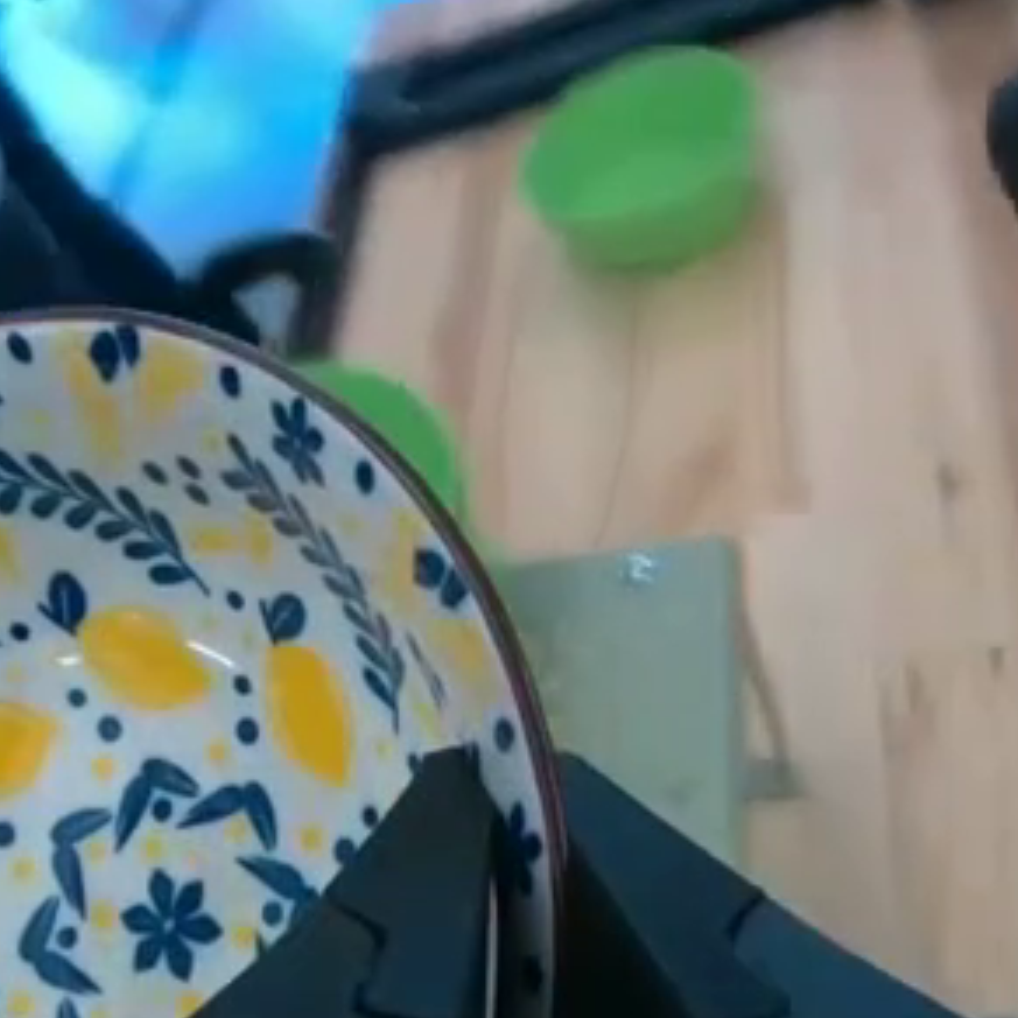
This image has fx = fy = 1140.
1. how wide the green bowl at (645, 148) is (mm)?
~117 mm
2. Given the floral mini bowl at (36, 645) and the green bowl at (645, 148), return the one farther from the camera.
The green bowl
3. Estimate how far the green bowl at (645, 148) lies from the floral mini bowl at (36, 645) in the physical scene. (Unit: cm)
~52.8 cm
